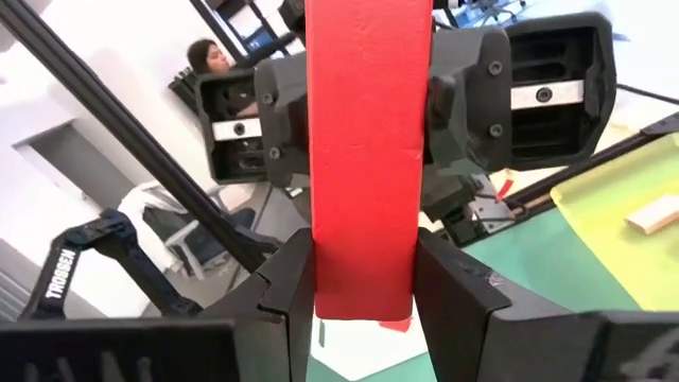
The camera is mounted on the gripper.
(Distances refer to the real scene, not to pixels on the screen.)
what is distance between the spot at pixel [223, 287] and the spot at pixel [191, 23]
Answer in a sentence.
Taking depth into account, the spot at pixel [223, 287] and the spot at pixel [191, 23] are 3.13 m apart.
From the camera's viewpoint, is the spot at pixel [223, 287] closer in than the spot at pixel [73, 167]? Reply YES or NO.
YES.
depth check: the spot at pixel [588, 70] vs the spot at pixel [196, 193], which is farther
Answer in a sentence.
Of the pair the spot at pixel [588, 70] and the spot at pixel [196, 193], the one farther out is the spot at pixel [196, 193].
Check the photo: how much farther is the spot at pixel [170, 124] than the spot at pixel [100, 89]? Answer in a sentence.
The additional distance from the camera to the spot at pixel [170, 124], beyond the spot at pixel [100, 89], is 3.68 m.
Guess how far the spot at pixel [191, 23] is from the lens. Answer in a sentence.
The depth of the spot at pixel [191, 23] is 4.02 m.
